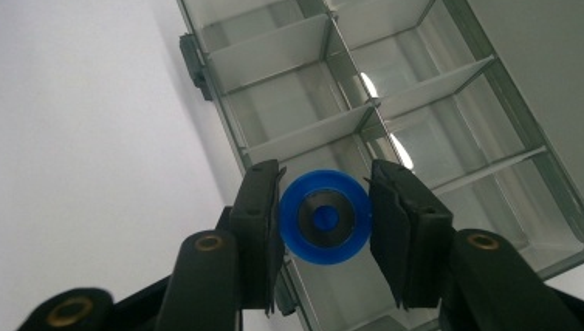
Input: What is the depth value of the open organizer box at <465, 96>?
Output: around 19.6 centimetres
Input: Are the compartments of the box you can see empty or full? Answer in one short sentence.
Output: The compartments in view look empty.
Input: Depth-wise, which is further back, the spot at <324, 238> or the spot at <180, 164>?
Output: the spot at <180, 164>
Input: Which is farther out, the spot at <417, 215> or the spot at <17, 54>?
Output: the spot at <17, 54>
Input: Who's farther from the camera here, the blue disc at <324, 218> or the spot at <426, 325>?
Output: the spot at <426, 325>
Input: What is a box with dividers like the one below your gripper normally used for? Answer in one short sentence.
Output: It is normally used for sorting and storing small items in separate compartments.
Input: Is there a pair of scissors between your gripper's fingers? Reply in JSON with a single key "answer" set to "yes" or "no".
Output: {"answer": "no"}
